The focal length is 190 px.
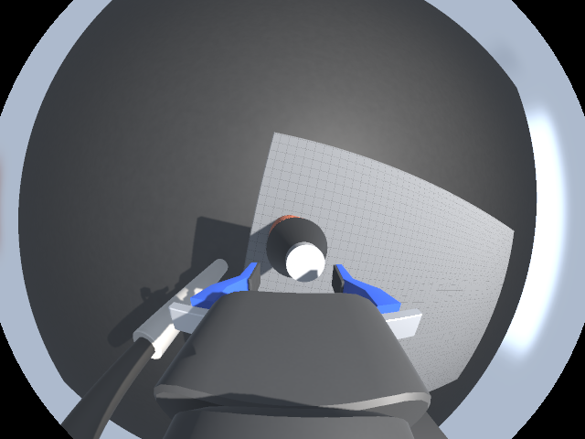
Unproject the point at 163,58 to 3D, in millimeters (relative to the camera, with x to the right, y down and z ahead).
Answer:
(-1054, -1307, 923)

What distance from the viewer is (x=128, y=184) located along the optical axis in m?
0.966

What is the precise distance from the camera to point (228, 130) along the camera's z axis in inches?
40.02

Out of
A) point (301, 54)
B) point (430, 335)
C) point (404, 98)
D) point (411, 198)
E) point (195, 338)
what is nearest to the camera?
point (195, 338)

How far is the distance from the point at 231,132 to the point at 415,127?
4.231 feet

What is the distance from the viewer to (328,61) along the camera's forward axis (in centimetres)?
104.4

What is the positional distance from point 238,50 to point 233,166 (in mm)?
931

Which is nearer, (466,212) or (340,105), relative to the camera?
(466,212)

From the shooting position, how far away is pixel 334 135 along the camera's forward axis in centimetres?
107.1

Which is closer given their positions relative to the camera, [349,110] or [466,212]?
[466,212]

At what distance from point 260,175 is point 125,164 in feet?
3.286

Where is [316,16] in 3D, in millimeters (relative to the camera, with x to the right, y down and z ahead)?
(213, -1778, 1010)

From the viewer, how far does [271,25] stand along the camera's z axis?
987 millimetres

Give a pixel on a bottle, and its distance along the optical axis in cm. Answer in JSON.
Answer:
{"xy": [301, 255], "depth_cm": 14.4}

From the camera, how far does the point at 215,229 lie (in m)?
1.038

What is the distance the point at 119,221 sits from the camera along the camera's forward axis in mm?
969

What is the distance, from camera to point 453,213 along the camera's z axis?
1.217 ft

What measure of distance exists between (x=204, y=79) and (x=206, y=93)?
0.143m
